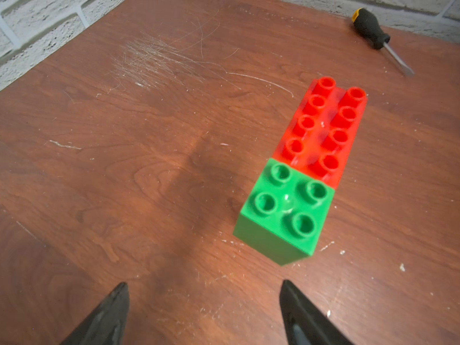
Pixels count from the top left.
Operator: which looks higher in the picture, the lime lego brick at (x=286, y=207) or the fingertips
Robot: the lime lego brick at (x=286, y=207)
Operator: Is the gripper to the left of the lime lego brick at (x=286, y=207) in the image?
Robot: yes
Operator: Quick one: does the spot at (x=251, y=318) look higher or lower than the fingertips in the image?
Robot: lower
